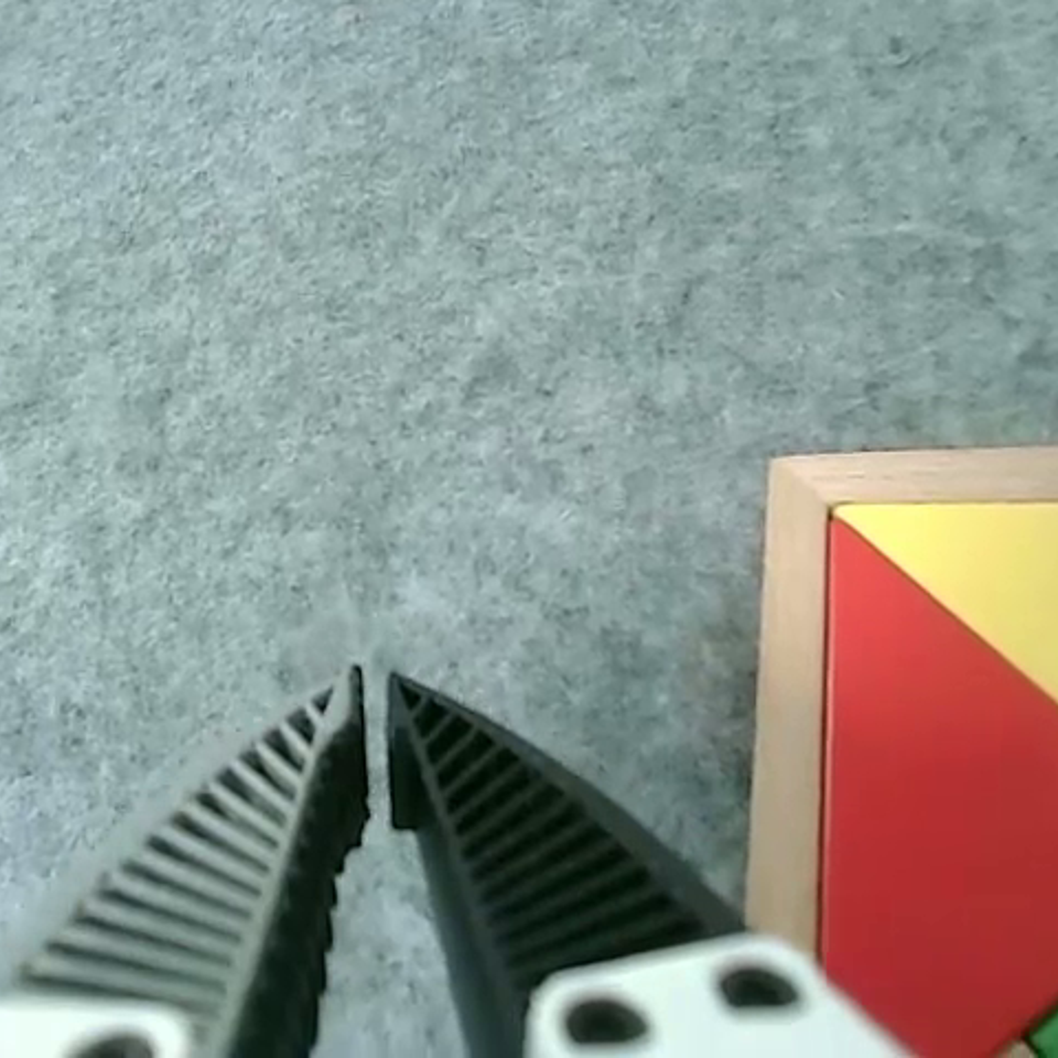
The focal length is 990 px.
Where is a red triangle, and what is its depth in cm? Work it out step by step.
Location: (999, 854)
Opposite edges: (822, 921), (1030, 681)
Size in the image = sqrt((1030 - 822)^2 + (921 - 681)^2) = 318 px
Real size: about 4.0 cm
Depth = focal length * real size / size in the image = 990 * 4.0 / 318 = 12.5 cm
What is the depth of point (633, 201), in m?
0.191
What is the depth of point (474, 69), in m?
0.220
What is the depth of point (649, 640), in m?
0.157
